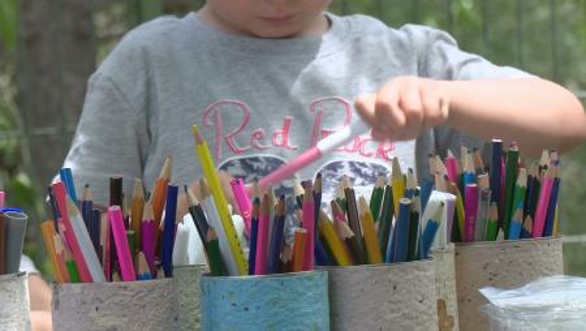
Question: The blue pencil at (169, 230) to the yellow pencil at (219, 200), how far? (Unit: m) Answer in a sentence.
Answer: That's roughly 0.06 metres.

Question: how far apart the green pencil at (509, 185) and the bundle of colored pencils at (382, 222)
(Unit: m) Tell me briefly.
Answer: Best guess: 0.17 metres.

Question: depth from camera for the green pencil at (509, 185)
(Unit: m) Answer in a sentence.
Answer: It's about 1.60 metres away.

